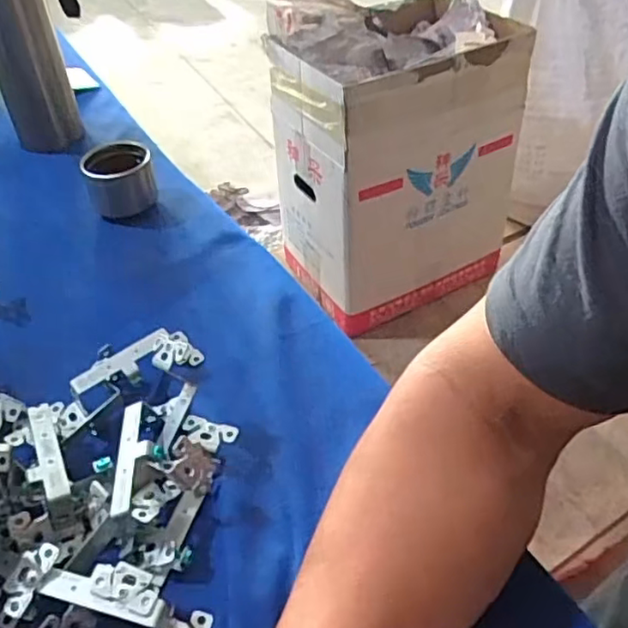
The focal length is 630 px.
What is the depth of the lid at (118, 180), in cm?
59.1
